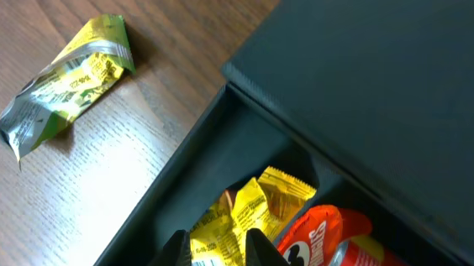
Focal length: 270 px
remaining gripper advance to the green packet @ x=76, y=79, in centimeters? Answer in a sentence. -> Along where the gripper points, the separation between its tips and the green packet @ x=76, y=79 is 10 centimeters.
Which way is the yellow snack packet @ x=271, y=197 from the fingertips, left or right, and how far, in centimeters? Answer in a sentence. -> The side offset from the fingertips to the yellow snack packet @ x=271, y=197 works out to 3 centimeters right.
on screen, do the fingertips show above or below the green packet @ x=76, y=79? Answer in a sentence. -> In the frame, the fingertips are below the green packet @ x=76, y=79.
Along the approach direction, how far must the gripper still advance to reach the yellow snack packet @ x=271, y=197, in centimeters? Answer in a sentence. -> The yellow snack packet @ x=271, y=197 lies ahead of the gripper tips, along the gripper axis, by 6 centimeters.
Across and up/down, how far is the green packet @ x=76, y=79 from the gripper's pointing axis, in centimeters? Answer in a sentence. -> To center the green packet @ x=76, y=79 on the tool axis, the gripper moves 9 centimeters left and 4 centimeters up.
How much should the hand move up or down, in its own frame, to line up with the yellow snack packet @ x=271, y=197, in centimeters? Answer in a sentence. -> The up/down offset of the yellow snack packet @ x=271, y=197 from the tool axis, in the tool frame, is 2 centimeters down.
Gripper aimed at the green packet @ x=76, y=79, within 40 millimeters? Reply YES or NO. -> NO.
